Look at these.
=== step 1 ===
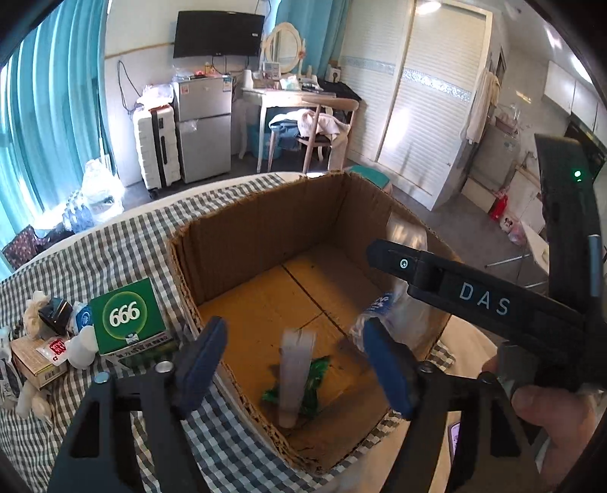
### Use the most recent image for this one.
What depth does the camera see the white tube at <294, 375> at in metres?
About 0.233 m

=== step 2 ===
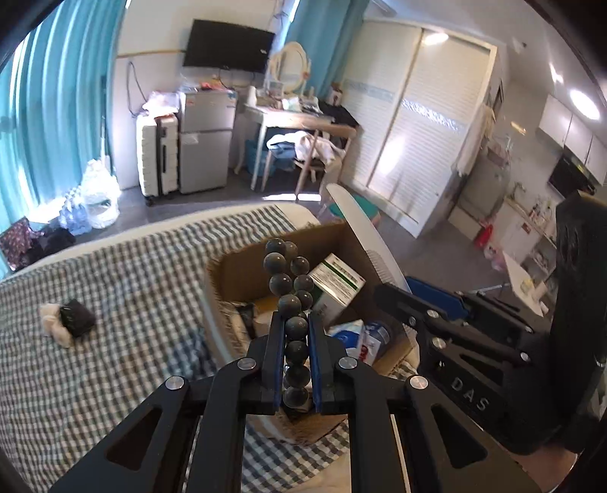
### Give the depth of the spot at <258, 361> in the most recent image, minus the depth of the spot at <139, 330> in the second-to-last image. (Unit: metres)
-0.120 m

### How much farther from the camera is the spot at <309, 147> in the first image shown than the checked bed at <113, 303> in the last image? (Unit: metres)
1.093 m

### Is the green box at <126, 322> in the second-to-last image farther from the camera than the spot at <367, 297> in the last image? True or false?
False

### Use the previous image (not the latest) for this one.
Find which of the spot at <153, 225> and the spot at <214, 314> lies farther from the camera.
The spot at <153, 225>

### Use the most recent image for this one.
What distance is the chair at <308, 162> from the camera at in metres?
About 1.653 m

